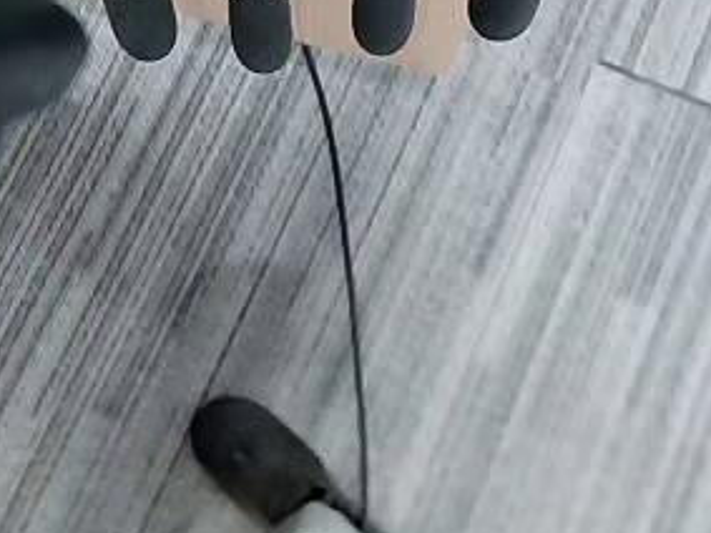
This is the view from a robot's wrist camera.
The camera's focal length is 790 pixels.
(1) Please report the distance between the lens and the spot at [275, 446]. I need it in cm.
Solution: ~59cm
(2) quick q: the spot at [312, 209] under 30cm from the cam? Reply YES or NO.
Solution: NO
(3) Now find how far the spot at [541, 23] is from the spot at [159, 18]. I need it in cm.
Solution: ~55cm
